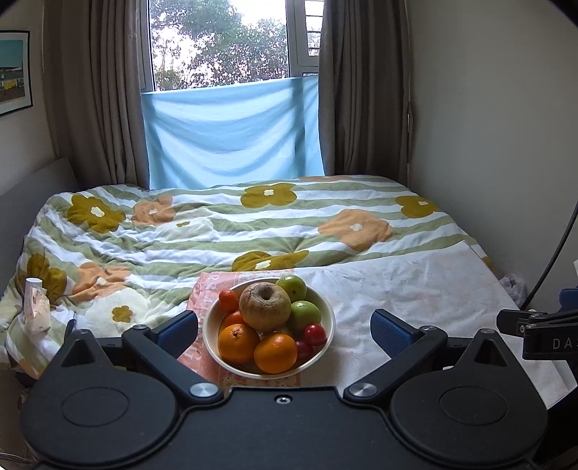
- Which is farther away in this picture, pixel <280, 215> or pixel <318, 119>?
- pixel <318, 119>
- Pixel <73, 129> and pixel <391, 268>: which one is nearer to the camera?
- pixel <391, 268>
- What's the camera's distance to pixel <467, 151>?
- 38.0 inches
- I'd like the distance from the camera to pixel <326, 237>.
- 38.0 inches
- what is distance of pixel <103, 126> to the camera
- 46.2 inches
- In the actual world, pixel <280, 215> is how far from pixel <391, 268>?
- 25.8 inches
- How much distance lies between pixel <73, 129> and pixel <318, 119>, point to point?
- 58.8 inches
